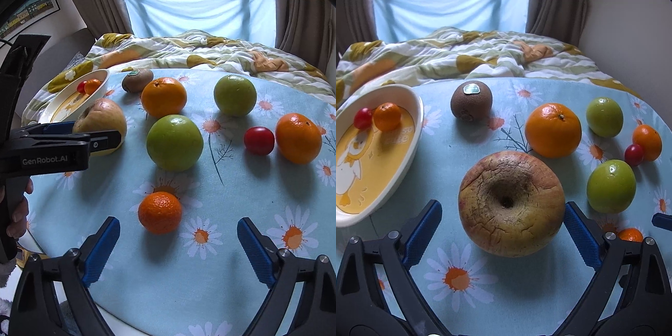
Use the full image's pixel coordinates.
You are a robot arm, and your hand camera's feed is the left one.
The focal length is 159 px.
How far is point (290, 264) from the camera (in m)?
0.06
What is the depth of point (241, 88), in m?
0.15
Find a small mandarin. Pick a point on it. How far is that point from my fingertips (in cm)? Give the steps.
Where the fingertips would meet: at (178, 220), depth: about 12.9 cm
Small mandarin: at (160, 212), depth: about 11.5 cm
Forward = object depth - fingertip depth = 11.5 - 12.9 = -1.4 cm
Right of the fingertips: about -1.4 cm
Down from the fingertips: about -1.0 cm
Total distance = sqrt(forward^2 + right^2 + down^2) = sqrt((-1.4)^2 + (-1.4)^2 + (-1.0)^2) = 2.2 cm
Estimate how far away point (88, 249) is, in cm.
6.9
